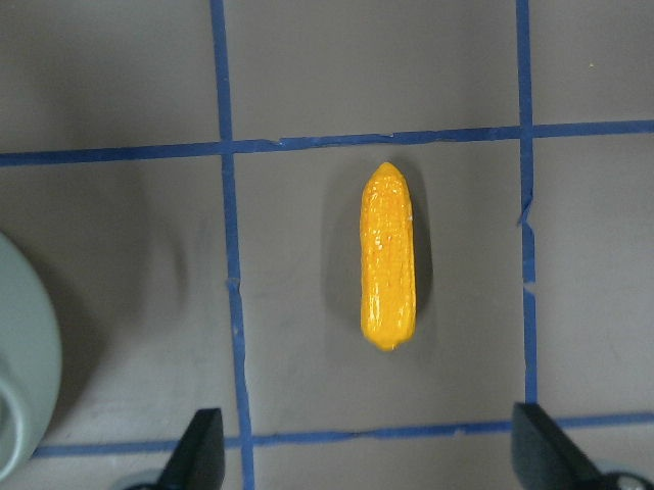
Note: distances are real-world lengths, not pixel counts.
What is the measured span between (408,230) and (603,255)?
0.167m

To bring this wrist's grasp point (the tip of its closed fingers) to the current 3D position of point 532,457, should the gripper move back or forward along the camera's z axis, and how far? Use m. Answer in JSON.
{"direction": "back", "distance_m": 0.029}

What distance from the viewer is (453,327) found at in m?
0.382

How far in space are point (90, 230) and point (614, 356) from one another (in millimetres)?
434

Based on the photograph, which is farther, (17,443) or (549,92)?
(549,92)

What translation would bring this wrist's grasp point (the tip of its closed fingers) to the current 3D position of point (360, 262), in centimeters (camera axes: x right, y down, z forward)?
(1.1, -4.3, 21.7)

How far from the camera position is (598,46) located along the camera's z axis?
36.3 cm

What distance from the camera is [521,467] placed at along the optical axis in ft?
0.457

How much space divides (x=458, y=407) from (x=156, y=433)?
248 mm

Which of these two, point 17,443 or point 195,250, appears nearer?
point 17,443

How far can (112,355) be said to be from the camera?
38.0cm

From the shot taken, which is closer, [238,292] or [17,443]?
[17,443]

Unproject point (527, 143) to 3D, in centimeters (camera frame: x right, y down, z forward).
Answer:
(15.2, -7.7, 36.9)

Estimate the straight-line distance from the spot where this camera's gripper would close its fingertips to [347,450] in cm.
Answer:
25.6

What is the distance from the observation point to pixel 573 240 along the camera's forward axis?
14.83 inches

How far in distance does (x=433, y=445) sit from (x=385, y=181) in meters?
0.223

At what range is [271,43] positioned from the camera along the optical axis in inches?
14.18

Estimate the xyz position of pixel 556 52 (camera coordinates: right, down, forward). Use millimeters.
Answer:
(172, -146, 363)

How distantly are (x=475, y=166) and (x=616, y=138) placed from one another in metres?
0.113

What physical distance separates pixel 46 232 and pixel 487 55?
371 mm

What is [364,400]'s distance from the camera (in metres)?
0.386

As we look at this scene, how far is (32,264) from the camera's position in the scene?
1.223 ft

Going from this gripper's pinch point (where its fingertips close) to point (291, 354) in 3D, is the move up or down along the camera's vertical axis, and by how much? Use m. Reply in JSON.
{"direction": "down", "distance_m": 0.032}

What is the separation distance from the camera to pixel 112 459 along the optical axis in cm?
38.8

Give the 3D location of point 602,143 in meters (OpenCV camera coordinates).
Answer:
(0.211, -0.077, 0.370)
